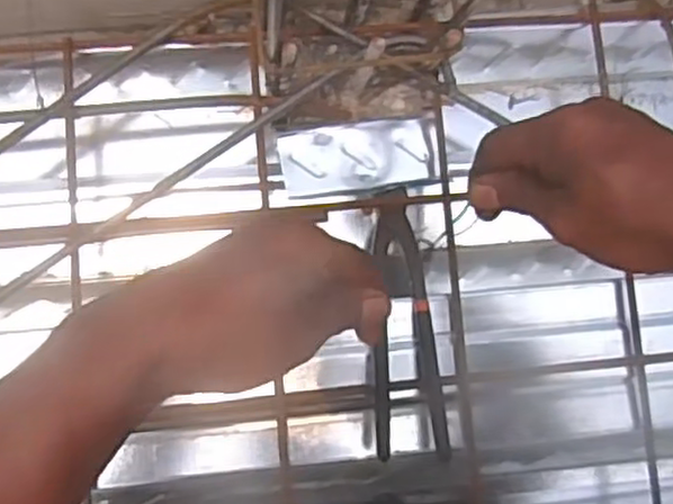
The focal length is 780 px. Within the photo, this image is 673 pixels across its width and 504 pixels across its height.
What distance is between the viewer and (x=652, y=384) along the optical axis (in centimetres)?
67.6

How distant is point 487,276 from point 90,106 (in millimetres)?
364

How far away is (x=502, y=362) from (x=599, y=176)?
40.5 centimetres

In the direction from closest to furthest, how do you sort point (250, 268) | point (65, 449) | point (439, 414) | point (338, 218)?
point (65, 449) → point (250, 268) → point (439, 414) → point (338, 218)

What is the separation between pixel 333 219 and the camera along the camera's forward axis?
83.3cm

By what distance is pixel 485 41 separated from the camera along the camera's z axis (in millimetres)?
670

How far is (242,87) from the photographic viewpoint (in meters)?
0.665

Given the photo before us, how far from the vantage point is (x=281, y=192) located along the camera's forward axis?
665mm

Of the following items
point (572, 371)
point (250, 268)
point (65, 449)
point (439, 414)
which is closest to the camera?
point (65, 449)

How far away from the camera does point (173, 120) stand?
679 mm

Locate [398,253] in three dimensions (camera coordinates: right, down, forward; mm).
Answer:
(54, 1, 667)

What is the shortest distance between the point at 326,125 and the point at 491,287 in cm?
20.4

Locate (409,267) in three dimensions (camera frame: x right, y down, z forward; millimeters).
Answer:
(61, 12, 651)

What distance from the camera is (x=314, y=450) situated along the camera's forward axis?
640mm

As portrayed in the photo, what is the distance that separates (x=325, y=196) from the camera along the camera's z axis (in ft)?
2.193

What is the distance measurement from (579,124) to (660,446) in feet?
1.516

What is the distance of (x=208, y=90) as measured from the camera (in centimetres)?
66.1

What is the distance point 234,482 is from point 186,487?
4.0 centimetres

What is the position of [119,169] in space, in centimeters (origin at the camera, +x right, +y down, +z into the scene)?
(-20.5, -7.9, 73.0)

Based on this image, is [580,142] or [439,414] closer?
[580,142]

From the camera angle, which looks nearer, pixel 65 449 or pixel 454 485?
pixel 65 449

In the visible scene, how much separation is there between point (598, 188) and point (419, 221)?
0.380 metres

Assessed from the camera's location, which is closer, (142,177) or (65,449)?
(65,449)
